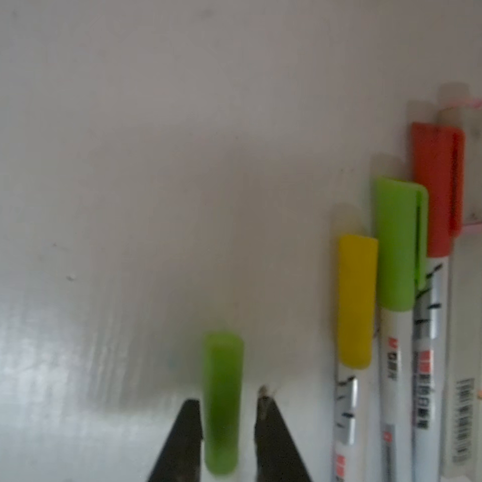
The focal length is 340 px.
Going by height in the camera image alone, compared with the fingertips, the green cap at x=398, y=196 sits higher.
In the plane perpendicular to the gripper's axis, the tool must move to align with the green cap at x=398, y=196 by 5.5 centimeters right and 4.8 centimeters up.
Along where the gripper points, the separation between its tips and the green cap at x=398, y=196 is 3.7 centimeters.
